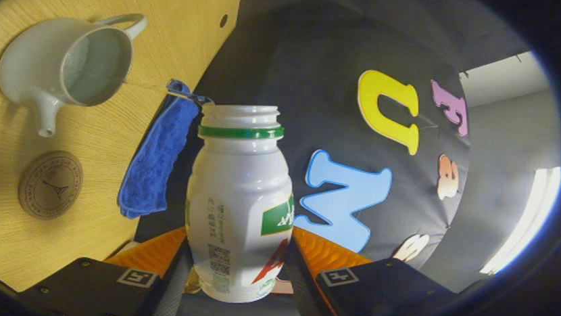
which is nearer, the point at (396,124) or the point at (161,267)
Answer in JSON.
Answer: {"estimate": "point at (161,267)"}
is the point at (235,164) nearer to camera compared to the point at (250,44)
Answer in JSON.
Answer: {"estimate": true}
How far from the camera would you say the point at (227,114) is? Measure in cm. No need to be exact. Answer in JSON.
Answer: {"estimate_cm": 9}
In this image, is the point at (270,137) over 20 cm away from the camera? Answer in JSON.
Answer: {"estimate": false}
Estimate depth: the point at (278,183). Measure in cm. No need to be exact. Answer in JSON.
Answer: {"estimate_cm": 10}
